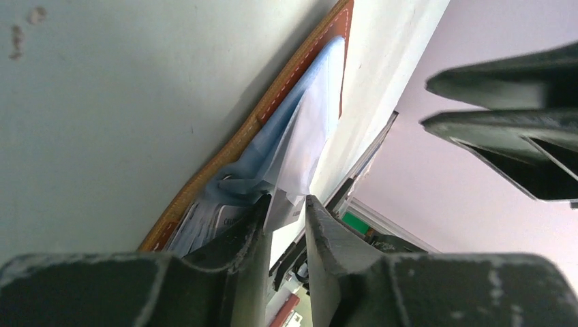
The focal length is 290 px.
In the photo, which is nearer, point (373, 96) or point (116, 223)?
point (116, 223)

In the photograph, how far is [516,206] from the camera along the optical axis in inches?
21.99

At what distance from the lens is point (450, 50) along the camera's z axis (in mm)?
479

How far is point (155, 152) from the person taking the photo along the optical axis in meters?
0.074

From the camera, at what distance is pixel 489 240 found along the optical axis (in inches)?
24.86

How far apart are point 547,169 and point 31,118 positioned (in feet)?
0.631

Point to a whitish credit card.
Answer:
(286, 208)

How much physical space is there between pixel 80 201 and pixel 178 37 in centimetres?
4.1

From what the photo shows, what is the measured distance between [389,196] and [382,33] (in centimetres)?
58.9

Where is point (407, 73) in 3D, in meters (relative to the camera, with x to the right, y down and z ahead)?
(0.164, -0.128, 0.407)

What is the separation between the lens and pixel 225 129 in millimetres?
95

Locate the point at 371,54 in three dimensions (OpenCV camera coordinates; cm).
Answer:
(5.4, -7.4, 19.7)

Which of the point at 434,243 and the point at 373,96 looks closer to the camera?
the point at 373,96

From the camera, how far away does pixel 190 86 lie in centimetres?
7.2

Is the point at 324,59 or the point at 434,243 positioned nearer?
the point at 324,59

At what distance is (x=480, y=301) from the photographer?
0.030m

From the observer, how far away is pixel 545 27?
400 mm

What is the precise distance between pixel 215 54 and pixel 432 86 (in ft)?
0.340
